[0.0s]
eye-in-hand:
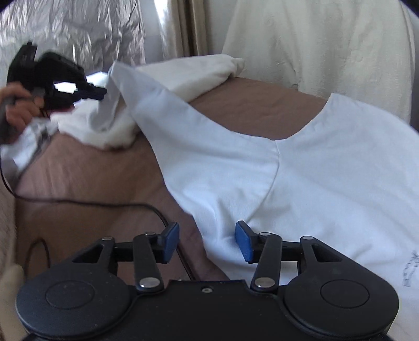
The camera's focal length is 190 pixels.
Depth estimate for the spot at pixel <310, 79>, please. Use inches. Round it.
Roughly 21 inches from the viewpoint.

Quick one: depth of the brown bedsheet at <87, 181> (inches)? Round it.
Roughly 10 inches from the viewpoint.

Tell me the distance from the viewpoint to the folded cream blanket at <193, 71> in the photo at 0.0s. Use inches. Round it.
Somewhere near 18 inches.

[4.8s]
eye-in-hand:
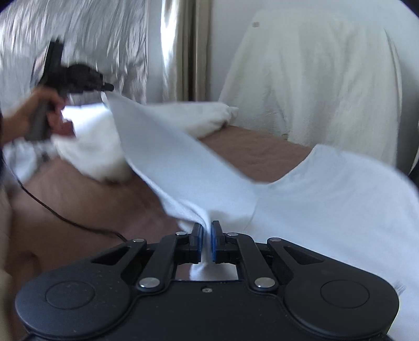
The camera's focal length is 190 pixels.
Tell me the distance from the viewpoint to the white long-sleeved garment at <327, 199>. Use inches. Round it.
I'd estimate 12 inches.

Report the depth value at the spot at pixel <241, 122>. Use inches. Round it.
Somewhere near 33 inches.

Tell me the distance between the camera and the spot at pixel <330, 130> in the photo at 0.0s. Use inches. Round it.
Around 11 inches.

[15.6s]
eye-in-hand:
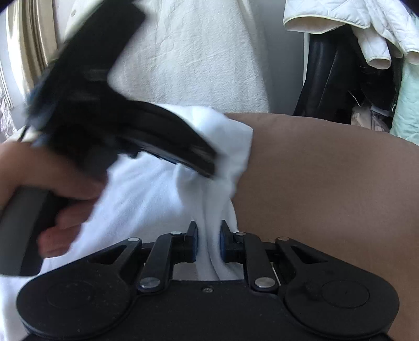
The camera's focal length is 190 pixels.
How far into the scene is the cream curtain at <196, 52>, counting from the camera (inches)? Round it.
Its depth is about 18 inches.

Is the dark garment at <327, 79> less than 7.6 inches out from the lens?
No.

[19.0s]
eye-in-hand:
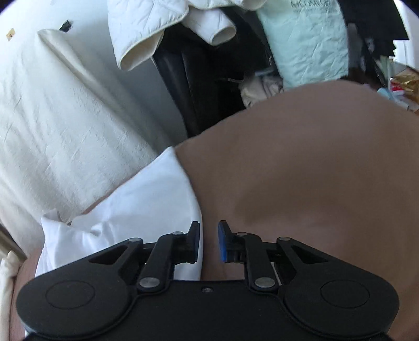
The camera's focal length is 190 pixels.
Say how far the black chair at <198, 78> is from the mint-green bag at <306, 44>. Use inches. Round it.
Estimated: 15 inches.

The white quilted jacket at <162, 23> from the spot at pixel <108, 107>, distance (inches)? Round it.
roughly 11 inches

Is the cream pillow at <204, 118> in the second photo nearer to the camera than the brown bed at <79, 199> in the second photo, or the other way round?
The brown bed, by the look of it.

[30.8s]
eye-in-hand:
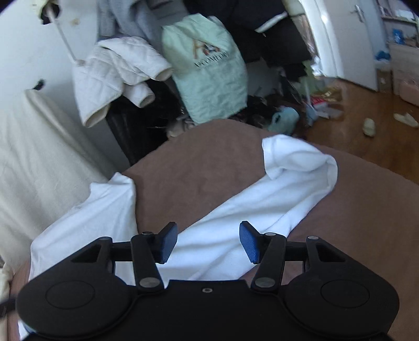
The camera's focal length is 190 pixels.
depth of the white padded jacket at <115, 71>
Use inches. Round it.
25 inches from the camera.

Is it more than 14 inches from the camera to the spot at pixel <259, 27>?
Yes.

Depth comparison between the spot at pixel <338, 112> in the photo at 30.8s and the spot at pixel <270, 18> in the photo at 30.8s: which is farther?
The spot at pixel <338, 112> in the photo at 30.8s is the more distant one.

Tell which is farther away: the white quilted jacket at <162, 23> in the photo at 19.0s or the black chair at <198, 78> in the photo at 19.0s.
The black chair is further.

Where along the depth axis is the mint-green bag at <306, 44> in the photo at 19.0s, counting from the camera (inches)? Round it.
Looks like 18 inches.

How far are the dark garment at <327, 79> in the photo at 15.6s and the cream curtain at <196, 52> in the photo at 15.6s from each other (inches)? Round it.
My estimate is 16 inches.

